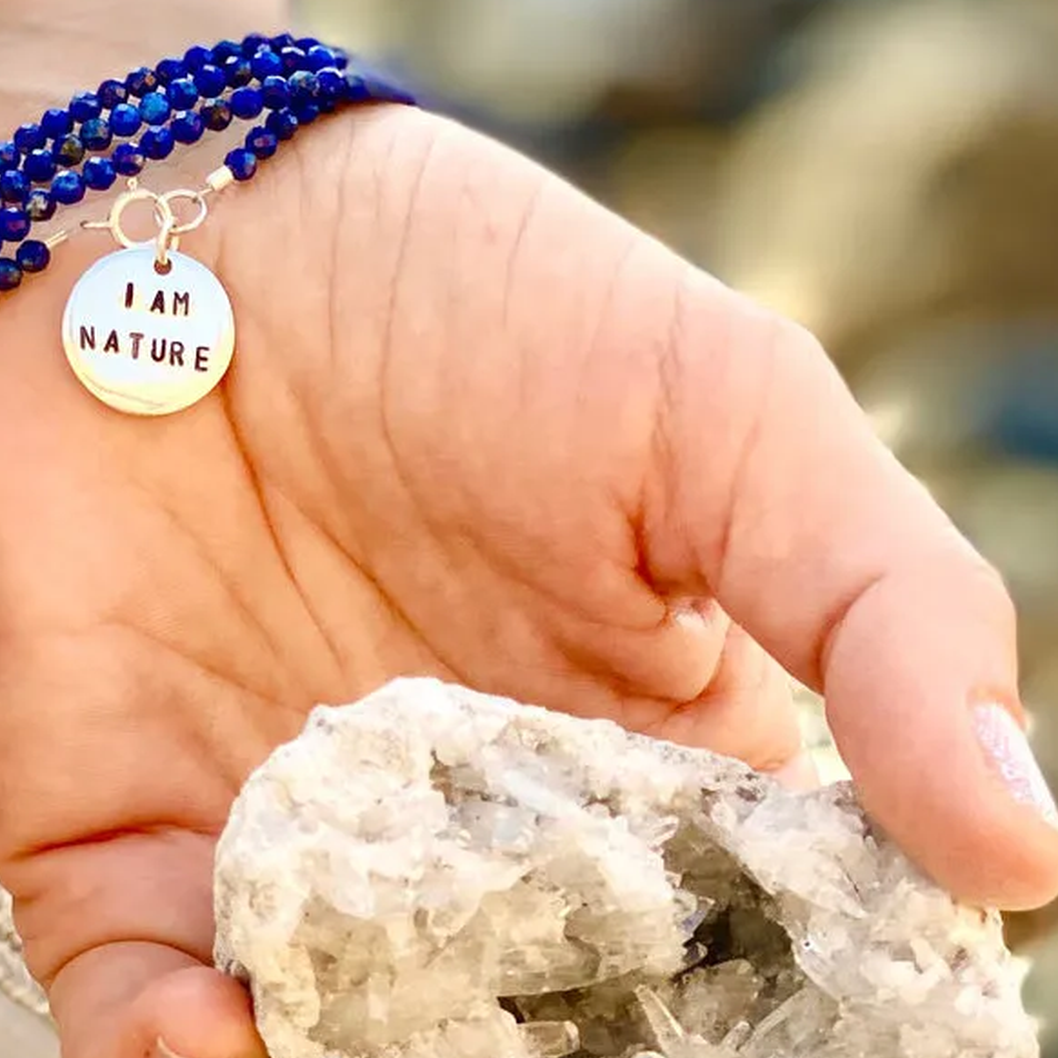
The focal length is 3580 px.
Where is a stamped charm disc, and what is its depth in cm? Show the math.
Location: (149, 329)
Edges: (62, 322), (231, 339)
Span in pixels = √((231 - 62)² + (339 - 322)²) = 170 px
Physical span ≈ 1.6 cm
Depth = focal length × physical span / span in pixels = 3580 × 1.6 / 170 = 33.7 cm
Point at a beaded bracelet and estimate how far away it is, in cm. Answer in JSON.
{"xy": [139, 284], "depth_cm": 34.2}
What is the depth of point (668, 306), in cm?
32.1
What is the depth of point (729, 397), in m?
0.312
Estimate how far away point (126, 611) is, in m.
0.335
